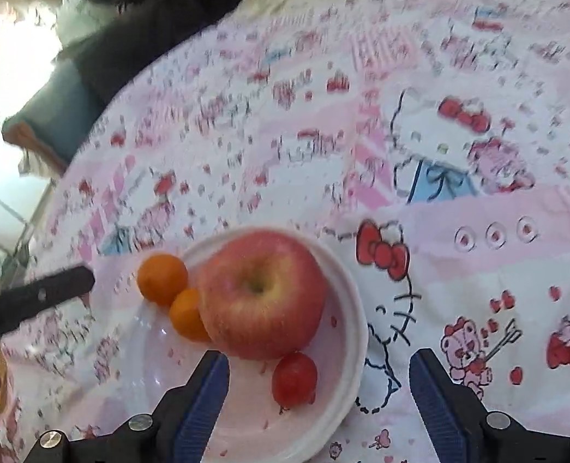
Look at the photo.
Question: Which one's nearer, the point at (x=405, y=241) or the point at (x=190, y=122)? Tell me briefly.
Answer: The nearer one is the point at (x=405, y=241).

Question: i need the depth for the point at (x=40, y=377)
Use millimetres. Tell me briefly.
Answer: About 296 millimetres.

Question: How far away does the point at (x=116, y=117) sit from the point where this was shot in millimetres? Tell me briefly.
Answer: 464 millimetres, roughly.

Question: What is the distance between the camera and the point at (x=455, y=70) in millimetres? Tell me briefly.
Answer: It's about 296 millimetres away.

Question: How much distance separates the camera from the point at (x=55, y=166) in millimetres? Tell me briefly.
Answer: It's roughly 493 millimetres from the lens.

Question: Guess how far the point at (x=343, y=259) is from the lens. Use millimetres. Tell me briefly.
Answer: Approximately 234 millimetres.

